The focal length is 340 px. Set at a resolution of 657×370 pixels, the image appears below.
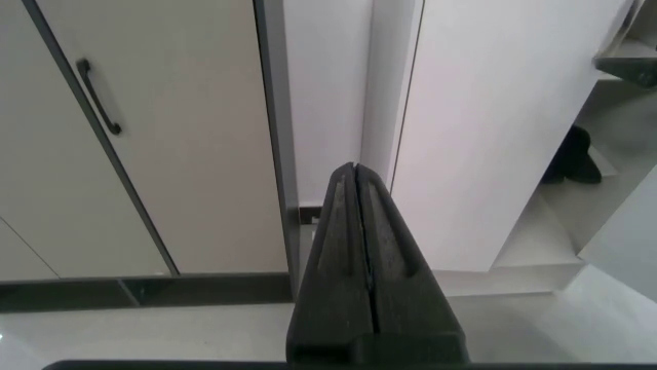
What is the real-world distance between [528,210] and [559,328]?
0.925ft

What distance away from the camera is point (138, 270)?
68.5 cm

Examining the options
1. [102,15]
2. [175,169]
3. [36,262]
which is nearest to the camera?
[102,15]

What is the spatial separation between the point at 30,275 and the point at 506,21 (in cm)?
94.9

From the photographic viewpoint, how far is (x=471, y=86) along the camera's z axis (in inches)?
17.44

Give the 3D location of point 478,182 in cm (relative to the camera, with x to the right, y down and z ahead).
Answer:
(25.4, -1.1, 55.8)

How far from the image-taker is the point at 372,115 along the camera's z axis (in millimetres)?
649

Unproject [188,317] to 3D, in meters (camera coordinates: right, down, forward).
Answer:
(-0.321, 0.298, 0.782)

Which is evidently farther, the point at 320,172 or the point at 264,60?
the point at 320,172

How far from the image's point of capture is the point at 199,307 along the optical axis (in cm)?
79.7

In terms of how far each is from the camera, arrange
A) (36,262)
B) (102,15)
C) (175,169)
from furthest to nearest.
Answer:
(36,262) > (175,169) > (102,15)

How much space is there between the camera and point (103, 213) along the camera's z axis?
57.3 cm

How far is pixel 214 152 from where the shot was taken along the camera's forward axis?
495 millimetres

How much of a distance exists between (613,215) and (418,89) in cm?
51.3

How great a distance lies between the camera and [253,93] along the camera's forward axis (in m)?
0.434

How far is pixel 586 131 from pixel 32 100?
0.967m

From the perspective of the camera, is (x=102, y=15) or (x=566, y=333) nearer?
(x=102, y=15)

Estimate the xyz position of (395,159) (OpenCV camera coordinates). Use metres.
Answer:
(0.107, -0.045, 0.519)

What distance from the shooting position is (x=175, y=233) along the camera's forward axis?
2.013ft

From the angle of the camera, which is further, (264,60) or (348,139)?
(348,139)

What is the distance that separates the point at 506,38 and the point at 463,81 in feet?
0.218

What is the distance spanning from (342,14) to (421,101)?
28.5 centimetres

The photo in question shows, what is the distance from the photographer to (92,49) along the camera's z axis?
15.59 inches
